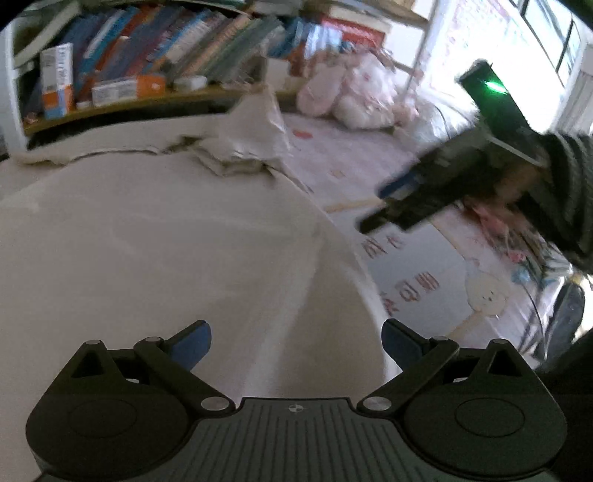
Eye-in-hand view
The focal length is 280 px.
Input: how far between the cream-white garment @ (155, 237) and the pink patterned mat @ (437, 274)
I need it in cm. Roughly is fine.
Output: Just about 31 cm.
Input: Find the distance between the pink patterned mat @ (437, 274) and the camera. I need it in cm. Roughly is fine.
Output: Somewhere near 29 cm.
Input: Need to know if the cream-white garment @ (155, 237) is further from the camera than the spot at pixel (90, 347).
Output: Yes.
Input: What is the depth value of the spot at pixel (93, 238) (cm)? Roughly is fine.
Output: Its depth is about 22 cm.
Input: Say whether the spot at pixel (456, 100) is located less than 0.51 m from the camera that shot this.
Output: No.
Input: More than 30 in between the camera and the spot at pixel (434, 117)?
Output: No.
